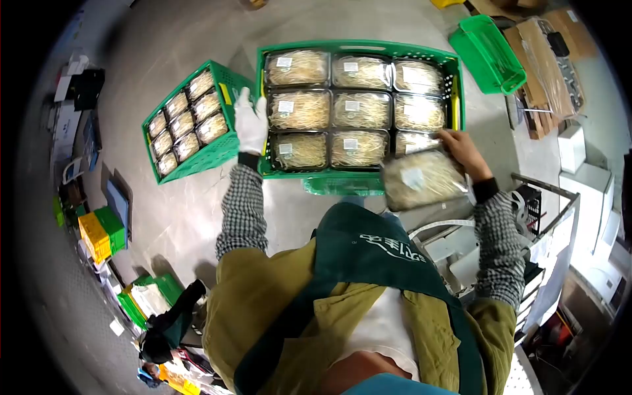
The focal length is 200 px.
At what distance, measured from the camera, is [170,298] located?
163.3cm

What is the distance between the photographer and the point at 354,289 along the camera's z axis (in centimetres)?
23.5

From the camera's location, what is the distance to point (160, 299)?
1459 millimetres

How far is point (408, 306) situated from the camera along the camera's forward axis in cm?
20.4

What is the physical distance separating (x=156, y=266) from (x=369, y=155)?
234.9 centimetres

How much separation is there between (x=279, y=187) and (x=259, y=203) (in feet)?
3.578

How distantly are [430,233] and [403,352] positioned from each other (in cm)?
158.6

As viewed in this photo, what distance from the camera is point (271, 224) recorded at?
1.516 m

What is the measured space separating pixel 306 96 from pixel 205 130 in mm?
553

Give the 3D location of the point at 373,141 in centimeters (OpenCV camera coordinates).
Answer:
(13.9, -17.5, 57.8)

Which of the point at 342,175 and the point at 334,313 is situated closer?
the point at 334,313

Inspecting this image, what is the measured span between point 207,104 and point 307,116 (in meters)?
0.560

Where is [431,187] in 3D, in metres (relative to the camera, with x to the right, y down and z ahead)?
(0.208, -0.026, 0.365)

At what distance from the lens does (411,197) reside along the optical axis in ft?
1.248

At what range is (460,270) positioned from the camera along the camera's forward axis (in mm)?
971

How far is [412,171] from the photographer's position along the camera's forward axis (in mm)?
384

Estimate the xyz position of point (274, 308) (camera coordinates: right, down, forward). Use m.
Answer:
(-0.060, 0.123, 0.205)

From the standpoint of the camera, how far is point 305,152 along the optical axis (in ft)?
1.965

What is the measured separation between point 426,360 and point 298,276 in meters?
0.188
